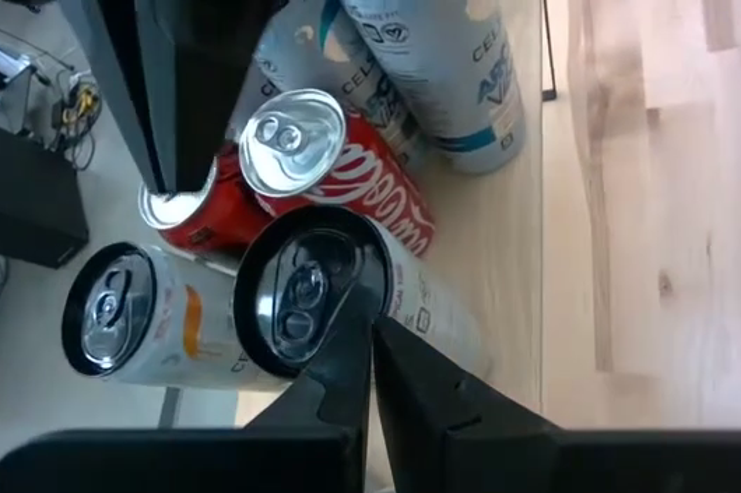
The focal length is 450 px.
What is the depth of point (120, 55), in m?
0.11
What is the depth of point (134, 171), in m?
2.13
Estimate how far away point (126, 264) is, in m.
0.18
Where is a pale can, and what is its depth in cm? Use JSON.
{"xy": [147, 319], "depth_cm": 16.3}
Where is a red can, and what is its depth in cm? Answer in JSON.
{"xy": [209, 221], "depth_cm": 21.8}
